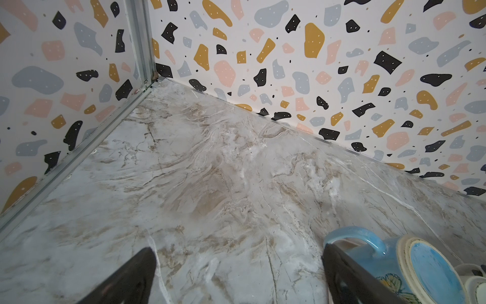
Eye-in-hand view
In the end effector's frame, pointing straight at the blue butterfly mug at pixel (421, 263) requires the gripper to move down.
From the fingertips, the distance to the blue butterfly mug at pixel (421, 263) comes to 0.24 m.
